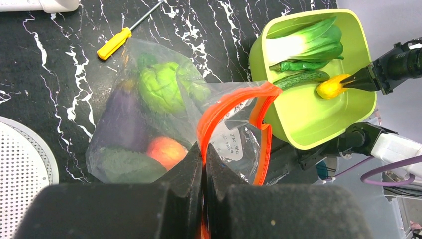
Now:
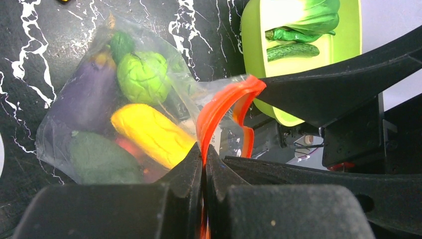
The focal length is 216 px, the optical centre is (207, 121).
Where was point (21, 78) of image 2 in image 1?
[73, 120]
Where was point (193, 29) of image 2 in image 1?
[206, 68]
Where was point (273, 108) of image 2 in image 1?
[286, 132]
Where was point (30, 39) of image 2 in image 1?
[80, 90]
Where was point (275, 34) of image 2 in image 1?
[282, 66]
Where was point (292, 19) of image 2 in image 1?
[294, 49]
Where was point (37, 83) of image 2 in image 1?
[84, 123]
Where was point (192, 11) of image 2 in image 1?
[204, 54]
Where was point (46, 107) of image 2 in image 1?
[89, 141]
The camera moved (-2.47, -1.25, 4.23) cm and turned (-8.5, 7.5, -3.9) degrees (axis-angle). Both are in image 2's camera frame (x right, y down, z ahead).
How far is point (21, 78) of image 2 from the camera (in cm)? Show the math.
Match in image 1: (73, 120)
Lens distortion: small
Corrected for the turn = (73, 120) rotated by (8.5, -7.5, 3.9) degrees = (29, 75)
Parallax in x = 29 − 21 = 8 px, too small to triangulate
Depth by eye ≈ 25.6 cm
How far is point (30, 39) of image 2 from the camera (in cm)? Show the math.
Match in image 1: (80, 90)
Lens distortion: small
Corrected for the turn = (80, 90) rotated by (8.5, -7.5, 3.9) degrees = (36, 41)
Parallax in x = 36 − 30 = 6 px, too small to triangulate
Depth by eye ≈ 25.6 cm
